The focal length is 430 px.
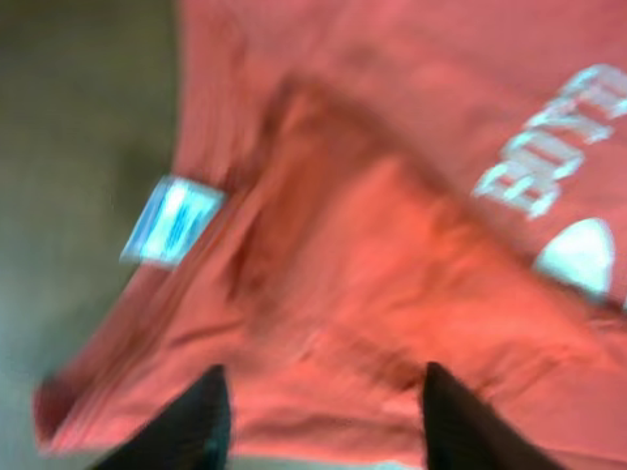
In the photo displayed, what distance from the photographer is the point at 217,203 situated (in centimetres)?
19.2

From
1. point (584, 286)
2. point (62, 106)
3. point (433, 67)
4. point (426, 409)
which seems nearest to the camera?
point (426, 409)

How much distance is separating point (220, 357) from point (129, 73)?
131 mm

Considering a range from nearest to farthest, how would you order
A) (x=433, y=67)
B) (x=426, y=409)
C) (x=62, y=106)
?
(x=426, y=409) < (x=62, y=106) < (x=433, y=67)

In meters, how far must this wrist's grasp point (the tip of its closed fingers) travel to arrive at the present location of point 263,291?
0.11

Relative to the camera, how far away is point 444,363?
0.739 ft

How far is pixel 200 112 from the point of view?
18.6cm

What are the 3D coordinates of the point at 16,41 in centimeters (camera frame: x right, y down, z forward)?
(-11.7, -7.7, 17.0)

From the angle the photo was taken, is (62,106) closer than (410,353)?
Yes

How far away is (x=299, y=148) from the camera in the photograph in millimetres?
195

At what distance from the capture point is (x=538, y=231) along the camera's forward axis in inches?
8.84

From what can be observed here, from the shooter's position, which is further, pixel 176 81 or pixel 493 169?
pixel 493 169

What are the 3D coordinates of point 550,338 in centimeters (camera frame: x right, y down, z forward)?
(13.5, 5.9, 23.5)

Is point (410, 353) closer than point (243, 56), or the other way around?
point (243, 56)

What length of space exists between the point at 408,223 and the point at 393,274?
1.04 inches

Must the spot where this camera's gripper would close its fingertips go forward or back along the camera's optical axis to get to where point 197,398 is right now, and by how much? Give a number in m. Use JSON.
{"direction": "back", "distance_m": 0.019}

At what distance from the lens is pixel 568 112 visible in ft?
0.71

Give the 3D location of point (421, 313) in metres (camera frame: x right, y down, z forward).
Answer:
(0.056, 0.041, 0.218)

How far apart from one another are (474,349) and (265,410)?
115mm

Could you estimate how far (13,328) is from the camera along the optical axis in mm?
185

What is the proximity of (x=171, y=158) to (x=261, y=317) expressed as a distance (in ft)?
0.27

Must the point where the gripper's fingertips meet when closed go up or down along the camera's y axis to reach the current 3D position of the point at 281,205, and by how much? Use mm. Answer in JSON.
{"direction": "up", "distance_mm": 47}

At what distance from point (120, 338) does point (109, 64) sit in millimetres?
118

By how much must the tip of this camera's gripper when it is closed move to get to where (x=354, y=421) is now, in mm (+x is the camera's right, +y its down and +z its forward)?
(19, 64, 125)

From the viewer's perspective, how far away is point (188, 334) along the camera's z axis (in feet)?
0.65

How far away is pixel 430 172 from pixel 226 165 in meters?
0.10

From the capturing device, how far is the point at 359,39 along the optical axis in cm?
19.3
